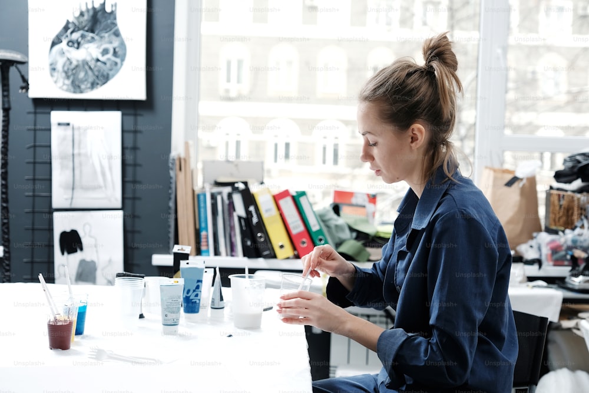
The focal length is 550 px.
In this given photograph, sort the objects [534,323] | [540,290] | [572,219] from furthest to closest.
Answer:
[572,219]
[540,290]
[534,323]

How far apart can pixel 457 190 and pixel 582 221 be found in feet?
5.88

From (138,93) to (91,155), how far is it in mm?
395

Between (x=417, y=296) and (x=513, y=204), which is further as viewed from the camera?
(x=513, y=204)

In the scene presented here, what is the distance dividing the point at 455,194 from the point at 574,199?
1.87m

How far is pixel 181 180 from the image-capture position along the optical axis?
2.66 metres

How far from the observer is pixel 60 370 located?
1073 mm

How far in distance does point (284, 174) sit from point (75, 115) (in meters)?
1.12

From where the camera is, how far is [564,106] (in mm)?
3092

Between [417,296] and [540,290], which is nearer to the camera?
[417,296]

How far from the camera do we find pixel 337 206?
2.85 m

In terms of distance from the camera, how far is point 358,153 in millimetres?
3070

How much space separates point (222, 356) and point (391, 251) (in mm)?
587

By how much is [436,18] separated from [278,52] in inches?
35.3

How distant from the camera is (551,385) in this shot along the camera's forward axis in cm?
239

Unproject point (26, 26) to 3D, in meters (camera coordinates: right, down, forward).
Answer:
(-1.36, -0.86, 2.79)

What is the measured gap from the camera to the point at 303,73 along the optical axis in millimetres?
3047

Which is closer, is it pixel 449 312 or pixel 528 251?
pixel 449 312

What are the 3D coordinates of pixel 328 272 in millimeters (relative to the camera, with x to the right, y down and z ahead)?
(100, 224, 1617)

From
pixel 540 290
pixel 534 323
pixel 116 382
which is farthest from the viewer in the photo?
pixel 540 290

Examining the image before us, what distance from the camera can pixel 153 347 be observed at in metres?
1.24

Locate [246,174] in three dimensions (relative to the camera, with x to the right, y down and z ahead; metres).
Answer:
(-0.25, -0.11, 2.88)

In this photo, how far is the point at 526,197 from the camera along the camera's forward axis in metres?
2.82
